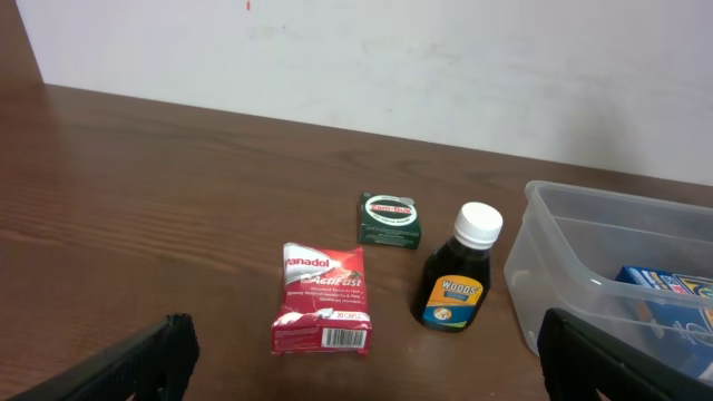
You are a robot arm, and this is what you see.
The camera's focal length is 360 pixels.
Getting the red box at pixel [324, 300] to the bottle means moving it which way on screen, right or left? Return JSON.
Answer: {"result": "right"}
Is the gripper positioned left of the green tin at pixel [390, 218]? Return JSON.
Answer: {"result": true}
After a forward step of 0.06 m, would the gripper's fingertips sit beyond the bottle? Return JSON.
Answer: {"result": false}
